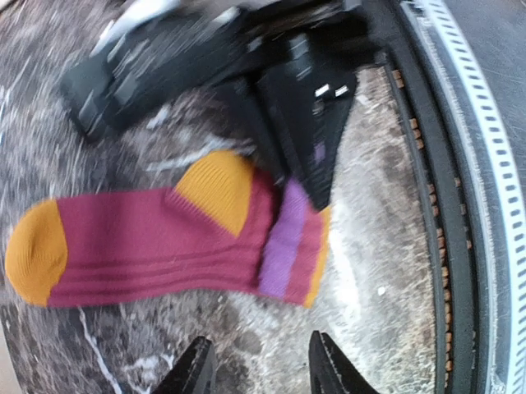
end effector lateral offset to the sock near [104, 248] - left by 9 centimetres
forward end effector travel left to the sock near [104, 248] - 6 centimetres
